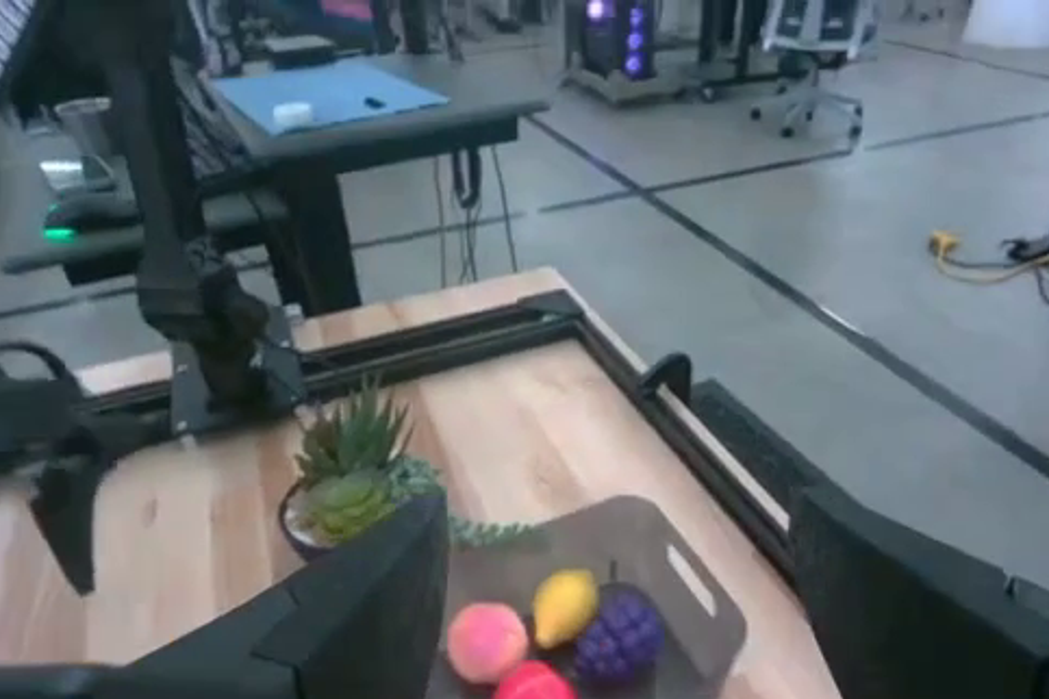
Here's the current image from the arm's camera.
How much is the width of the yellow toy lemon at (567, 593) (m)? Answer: 0.043 m
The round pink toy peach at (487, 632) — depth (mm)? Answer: 451 mm
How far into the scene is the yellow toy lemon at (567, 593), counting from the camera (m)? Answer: 0.476 m
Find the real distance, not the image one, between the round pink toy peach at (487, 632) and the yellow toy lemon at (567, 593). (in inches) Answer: 2.4 in
